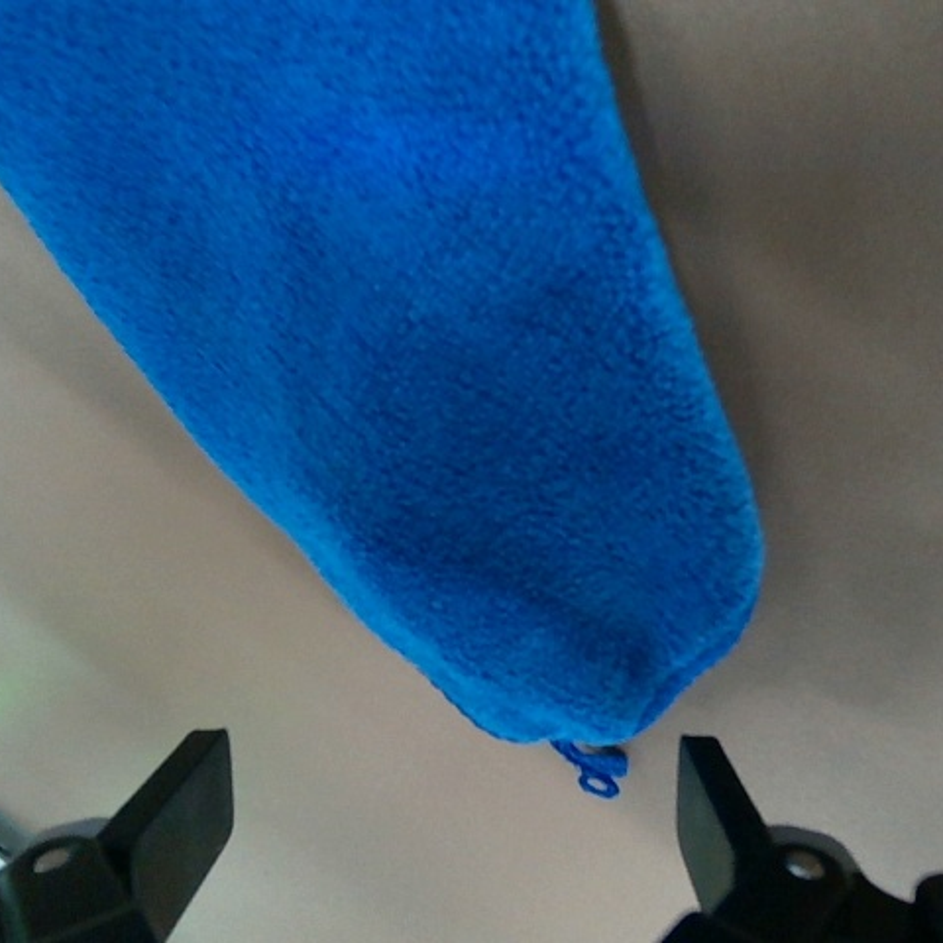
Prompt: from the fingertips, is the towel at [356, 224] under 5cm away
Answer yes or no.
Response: No.

